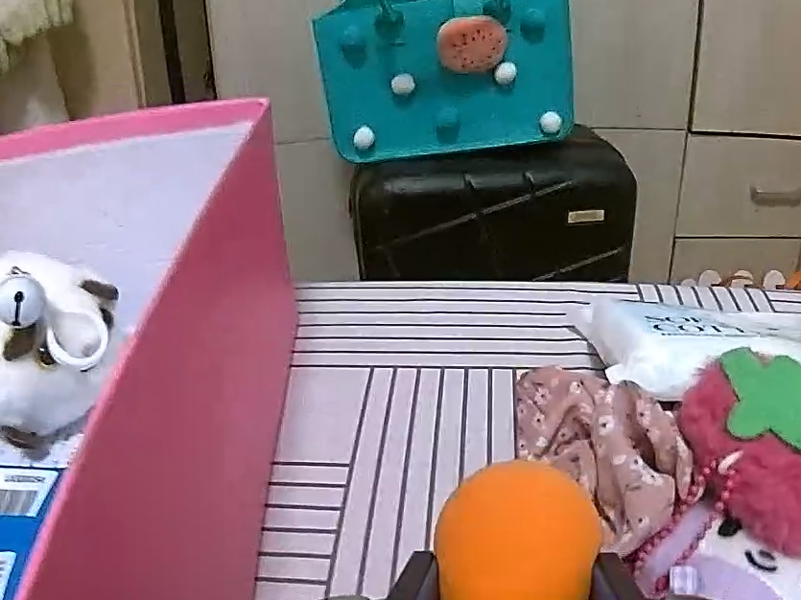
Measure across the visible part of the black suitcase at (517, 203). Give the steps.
Real size: about 35.6 cm
Edges: (349, 203), (635, 203)
Size in the image = 635 - 349 = 286 px
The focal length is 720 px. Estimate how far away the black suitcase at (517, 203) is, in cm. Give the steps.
Distance = focal length * real size / size in the image = 720 * 35.6 / 286 = 89.6 cm
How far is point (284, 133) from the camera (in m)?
0.970
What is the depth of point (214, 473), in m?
0.181
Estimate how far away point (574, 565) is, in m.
0.150
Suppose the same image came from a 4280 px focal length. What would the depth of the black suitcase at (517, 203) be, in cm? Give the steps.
Distance = focal length * real size / size in the image = 4280 * 35.6 / 286 = 532.8 cm
